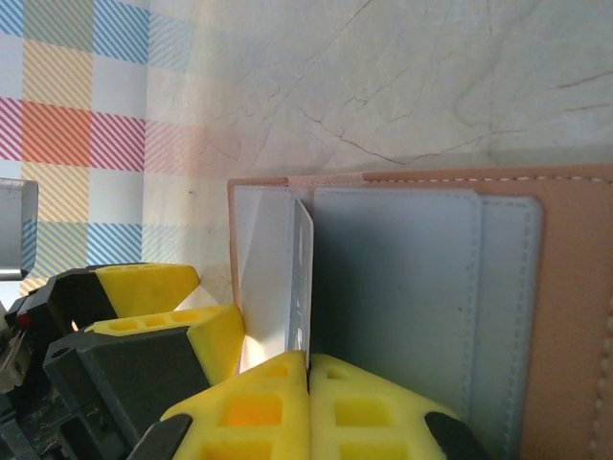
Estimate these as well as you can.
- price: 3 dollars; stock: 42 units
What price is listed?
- The listed price is 3 dollars.
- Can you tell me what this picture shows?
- Yellow-and-black robot grippers are working at an open tan holder with clear plastic sleeves, lying on a pale cracked-pattern surface beside a colourful checked cloth.
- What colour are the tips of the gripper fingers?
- The gripper fingertips are yellow.
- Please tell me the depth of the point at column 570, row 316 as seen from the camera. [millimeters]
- 59 millimetres.
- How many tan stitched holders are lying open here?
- There is one tan stitched holder.
